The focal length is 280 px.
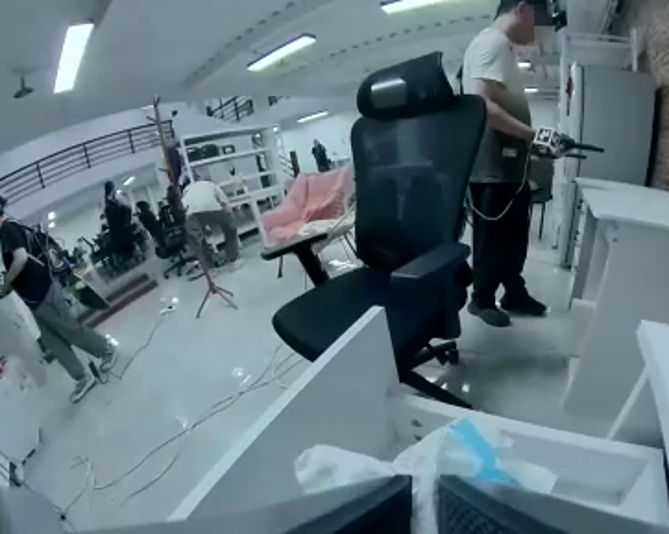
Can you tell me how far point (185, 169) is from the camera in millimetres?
4300

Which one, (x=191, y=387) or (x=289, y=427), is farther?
(x=191, y=387)

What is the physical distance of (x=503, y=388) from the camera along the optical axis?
0.893 metres

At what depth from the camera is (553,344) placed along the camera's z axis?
1027 millimetres

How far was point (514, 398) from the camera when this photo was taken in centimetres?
83.4

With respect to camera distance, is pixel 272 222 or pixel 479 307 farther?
pixel 272 222

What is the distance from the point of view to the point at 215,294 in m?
2.755

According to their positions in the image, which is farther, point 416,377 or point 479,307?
point 479,307

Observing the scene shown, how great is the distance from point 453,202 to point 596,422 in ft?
3.093

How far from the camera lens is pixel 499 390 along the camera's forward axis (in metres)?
0.893

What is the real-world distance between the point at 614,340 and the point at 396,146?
36.58 inches

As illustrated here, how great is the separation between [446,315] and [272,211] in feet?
7.192

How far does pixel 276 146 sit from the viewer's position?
522.6 centimetres

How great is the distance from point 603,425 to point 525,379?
0.373 m

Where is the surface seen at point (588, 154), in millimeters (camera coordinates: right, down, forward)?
(1626, -904, 1400)

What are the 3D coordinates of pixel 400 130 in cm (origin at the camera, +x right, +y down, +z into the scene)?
(19.0, -45.6, 89.5)

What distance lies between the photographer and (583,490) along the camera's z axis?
14.8cm

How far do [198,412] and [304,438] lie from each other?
4.602 feet

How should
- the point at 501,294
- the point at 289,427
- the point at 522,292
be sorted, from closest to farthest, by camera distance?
1. the point at 289,427
2. the point at 522,292
3. the point at 501,294

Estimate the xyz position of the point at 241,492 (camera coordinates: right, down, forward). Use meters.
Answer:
(-0.073, 0.141, 0.151)

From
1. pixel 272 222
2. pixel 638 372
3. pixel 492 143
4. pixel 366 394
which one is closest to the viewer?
pixel 366 394

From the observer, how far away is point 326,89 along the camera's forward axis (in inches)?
195.69

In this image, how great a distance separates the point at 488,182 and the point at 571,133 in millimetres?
1175
